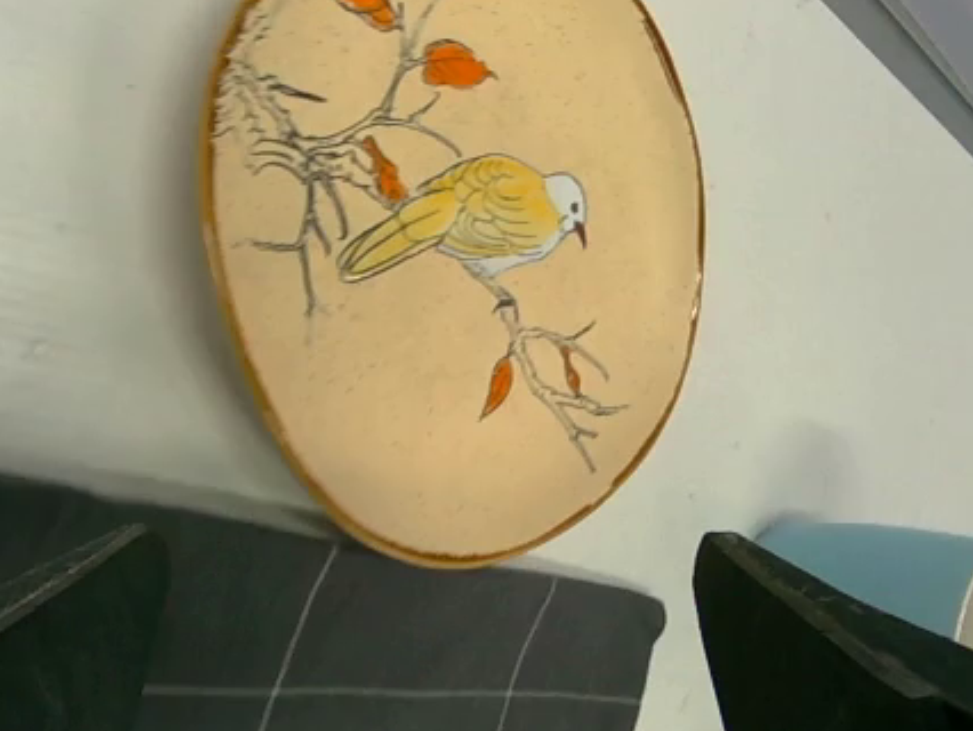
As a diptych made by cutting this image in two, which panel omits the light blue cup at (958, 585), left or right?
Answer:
Left
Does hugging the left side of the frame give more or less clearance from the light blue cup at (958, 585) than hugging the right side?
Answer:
More
